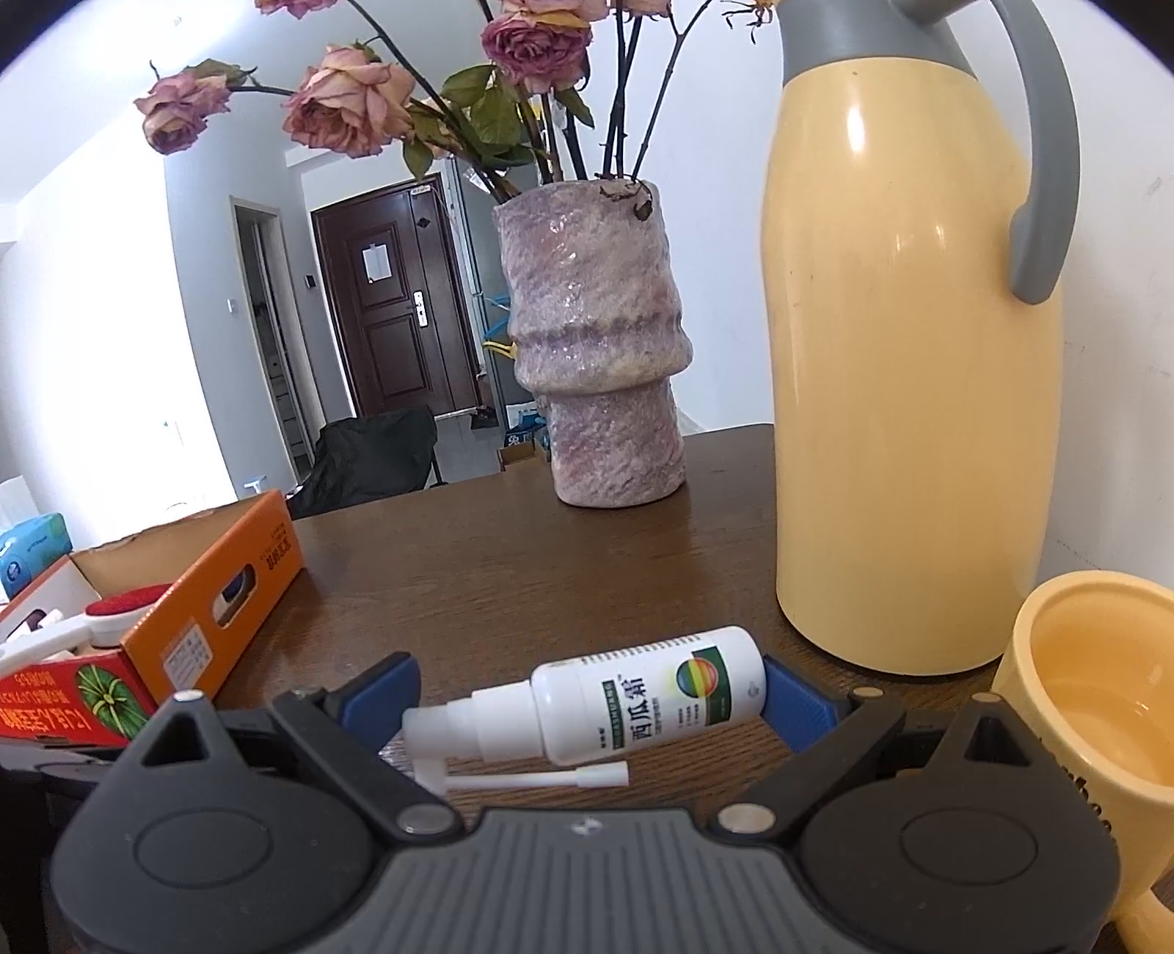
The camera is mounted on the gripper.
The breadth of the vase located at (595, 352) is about 5 in.
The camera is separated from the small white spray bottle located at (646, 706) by 5 in.
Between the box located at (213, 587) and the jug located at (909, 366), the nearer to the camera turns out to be the jug.
